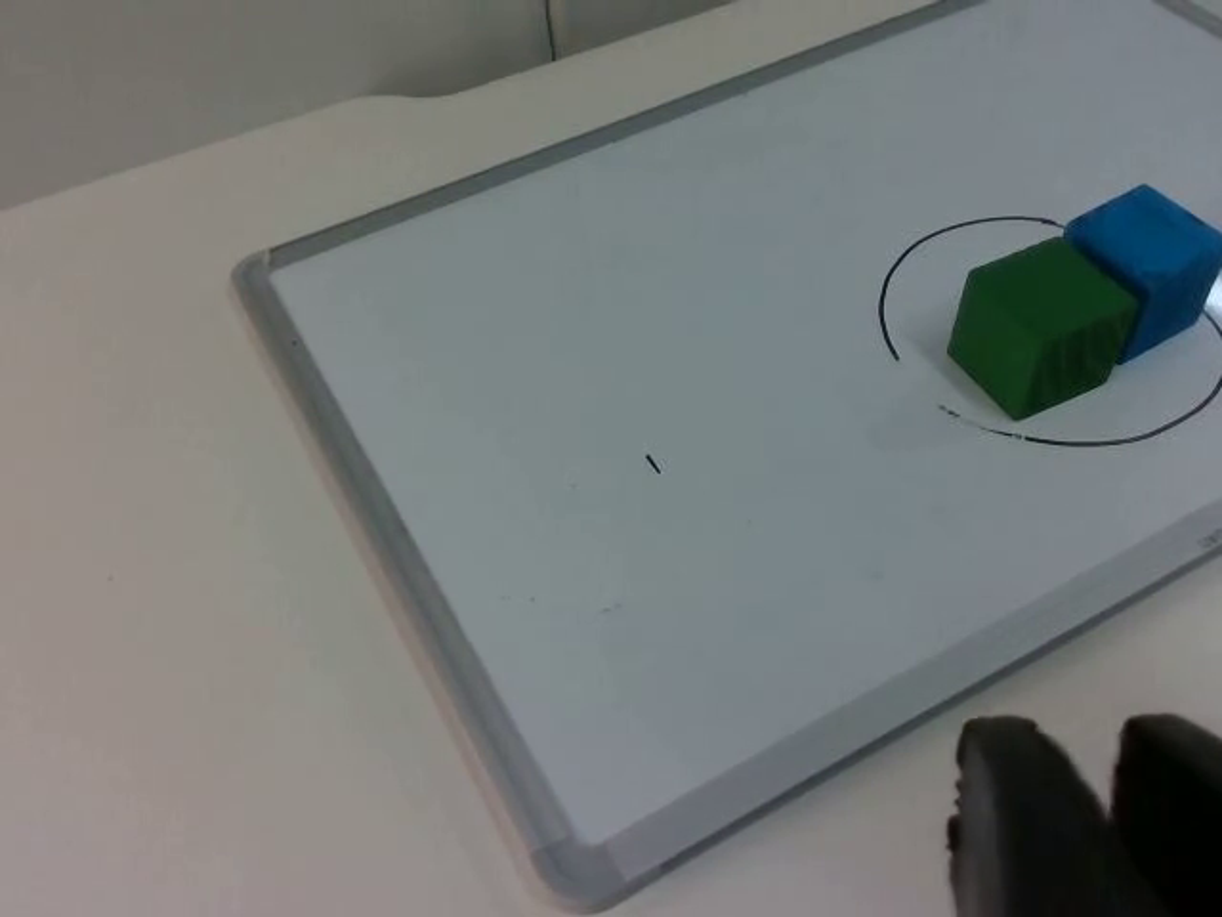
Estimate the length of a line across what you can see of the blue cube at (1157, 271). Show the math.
Actual span: about 6.6 cm
Endpoints: (1121, 198), (1187, 329)
Span in the image = sqrt((1187 - 1121)^2 + (329 - 198)^2) = 147 px
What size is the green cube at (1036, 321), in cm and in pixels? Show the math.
Actual span: about 7.4 cm
Endpoints: (982, 267), (1100, 385)
Span in the image = sqrt((1100 - 982)^2 + (385 - 267)^2) = 167 px
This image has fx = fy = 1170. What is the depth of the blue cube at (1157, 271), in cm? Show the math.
Depth = focal length * actual span / span in the image = 1170 * 6.6 / 147 = 52.5 cm
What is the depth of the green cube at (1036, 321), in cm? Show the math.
Depth = focal length * actual span / span in the image = 1170 * 7.4 / 167 = 51.8 cm
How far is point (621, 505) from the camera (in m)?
0.495
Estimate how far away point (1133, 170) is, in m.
0.620
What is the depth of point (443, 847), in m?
0.403
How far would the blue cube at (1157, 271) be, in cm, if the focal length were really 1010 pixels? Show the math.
Depth = focal length * actual span / span in the image = 1010 * 6.6 / 147 = 45.3 cm
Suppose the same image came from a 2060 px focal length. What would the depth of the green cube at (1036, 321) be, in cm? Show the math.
Depth = focal length * actual span / span in the image = 2060 * 7.4 / 167 = 91.3 cm
